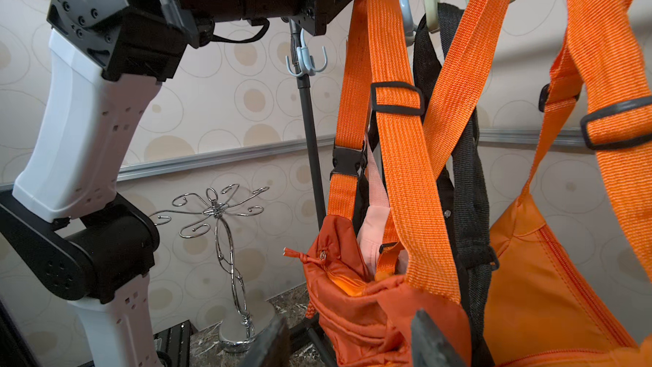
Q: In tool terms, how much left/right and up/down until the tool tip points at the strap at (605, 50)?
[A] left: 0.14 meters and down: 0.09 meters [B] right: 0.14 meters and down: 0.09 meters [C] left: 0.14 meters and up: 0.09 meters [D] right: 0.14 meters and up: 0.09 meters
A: D
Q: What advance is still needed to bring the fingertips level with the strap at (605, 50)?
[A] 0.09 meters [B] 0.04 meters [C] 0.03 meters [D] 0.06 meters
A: A
